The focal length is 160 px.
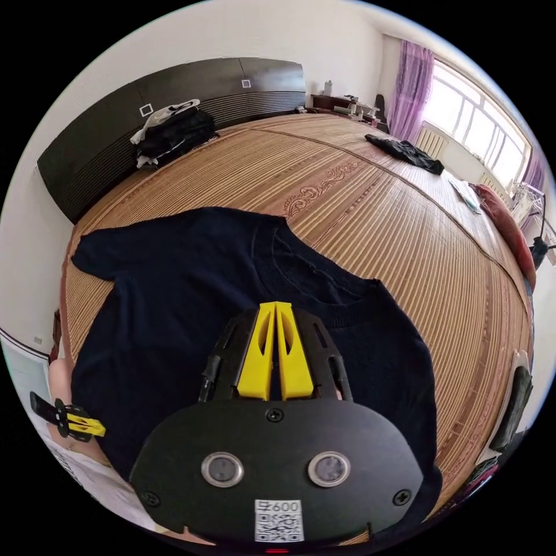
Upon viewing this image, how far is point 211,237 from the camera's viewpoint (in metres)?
0.295

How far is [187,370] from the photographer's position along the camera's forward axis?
194 millimetres

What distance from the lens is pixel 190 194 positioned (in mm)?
382

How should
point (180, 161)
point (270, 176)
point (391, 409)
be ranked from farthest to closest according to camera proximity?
point (180, 161) → point (270, 176) → point (391, 409)

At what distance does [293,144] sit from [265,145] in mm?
112

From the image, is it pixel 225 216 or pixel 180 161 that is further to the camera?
pixel 180 161

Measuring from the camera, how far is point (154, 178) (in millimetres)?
468

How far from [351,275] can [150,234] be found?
453 mm

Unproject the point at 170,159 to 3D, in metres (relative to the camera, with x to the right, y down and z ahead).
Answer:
(-0.495, -0.577, 0.517)

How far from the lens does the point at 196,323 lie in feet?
0.738

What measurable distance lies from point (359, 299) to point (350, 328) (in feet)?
0.160

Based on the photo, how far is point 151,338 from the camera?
0.681 ft

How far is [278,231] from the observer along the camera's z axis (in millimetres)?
298

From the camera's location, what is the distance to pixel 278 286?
25.0 centimetres

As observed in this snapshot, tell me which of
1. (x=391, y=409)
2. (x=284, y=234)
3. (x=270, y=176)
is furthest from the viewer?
(x=270, y=176)

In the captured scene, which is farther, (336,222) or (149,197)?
(149,197)

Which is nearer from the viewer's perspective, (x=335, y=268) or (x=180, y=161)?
(x=335, y=268)

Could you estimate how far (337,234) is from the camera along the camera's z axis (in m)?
0.300

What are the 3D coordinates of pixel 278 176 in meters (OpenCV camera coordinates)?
(0.001, -0.301, 0.394)

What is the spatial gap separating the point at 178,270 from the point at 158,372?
18.0cm

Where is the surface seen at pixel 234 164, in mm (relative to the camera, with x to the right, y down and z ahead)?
(-145, -401, 443)

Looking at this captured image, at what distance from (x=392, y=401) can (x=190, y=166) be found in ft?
2.822

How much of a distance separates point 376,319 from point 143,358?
0.384 metres
